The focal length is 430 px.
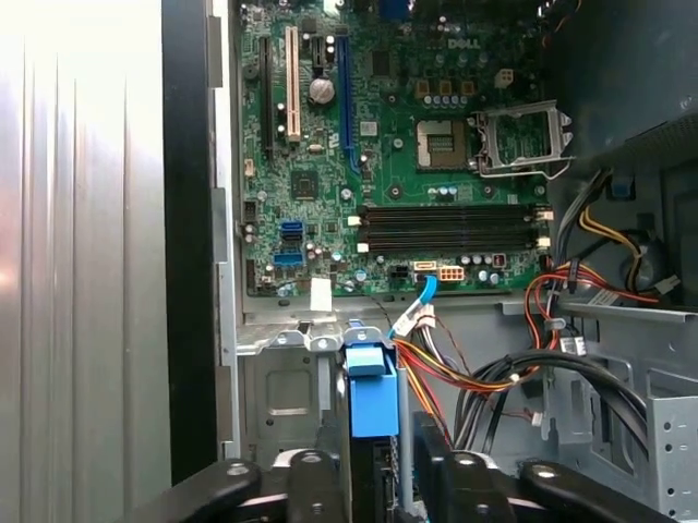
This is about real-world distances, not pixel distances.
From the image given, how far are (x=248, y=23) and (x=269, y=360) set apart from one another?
27.1 centimetres

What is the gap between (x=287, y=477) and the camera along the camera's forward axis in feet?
0.346

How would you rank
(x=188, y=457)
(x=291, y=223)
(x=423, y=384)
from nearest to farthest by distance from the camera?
(x=188, y=457)
(x=423, y=384)
(x=291, y=223)

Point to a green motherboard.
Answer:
[370, 162]

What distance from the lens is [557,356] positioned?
0.285m

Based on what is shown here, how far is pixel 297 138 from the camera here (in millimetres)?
335

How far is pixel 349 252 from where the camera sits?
0.340 meters

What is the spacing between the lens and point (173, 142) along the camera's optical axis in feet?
0.587

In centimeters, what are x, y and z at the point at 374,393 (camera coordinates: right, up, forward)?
(1.1, -5.6, 19.2)

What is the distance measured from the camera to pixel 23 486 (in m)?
0.336

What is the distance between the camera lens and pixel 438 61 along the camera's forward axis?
1.130 feet

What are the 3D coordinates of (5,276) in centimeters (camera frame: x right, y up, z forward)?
(-27.5, -0.7, 34.2)

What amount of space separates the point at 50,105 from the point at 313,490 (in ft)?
1.286

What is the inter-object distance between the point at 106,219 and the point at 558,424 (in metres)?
0.381

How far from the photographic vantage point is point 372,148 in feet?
1.135

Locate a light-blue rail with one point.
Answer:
[373, 398]

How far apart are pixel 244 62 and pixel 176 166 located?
0.663ft

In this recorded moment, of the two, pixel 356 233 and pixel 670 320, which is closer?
pixel 670 320

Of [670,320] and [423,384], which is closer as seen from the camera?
[670,320]
